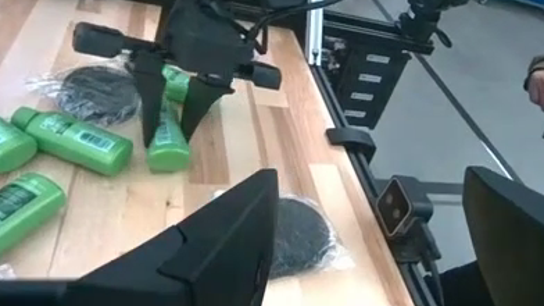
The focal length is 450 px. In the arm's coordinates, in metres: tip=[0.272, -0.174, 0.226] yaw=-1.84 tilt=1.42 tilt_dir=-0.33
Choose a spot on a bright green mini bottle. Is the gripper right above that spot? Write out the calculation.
Bright green mini bottle: at (72, 139)
Where the gripper would land: below the image
Offset right in the image ≈ -0.173 m
Offset up in the image ≈ 0.228 m
Image right, in the arm's axes = (cos(yaw), sin(yaw)) = (cos(-1.84), sin(-1.84)) = (-0.266, -0.964)
Image up, in the arm's axes = (-sin(yaw), cos(yaw)) = (0.964, -0.266)
Move = offset right × image right + offset up × image up = -0.173 × (-0.266, -0.964) + 0.228 × (0.964, -0.266) = (0.266, 0.106) m
Goal = tip + move = (0.272, -0.174) + (0.266, 0.106) = (0.538, -0.068) m
Distance to move = √(0.266² + 0.106²) = 0.286 m
Lined up (within 0.02 m)? 0.286 ≥ 0.02, so no
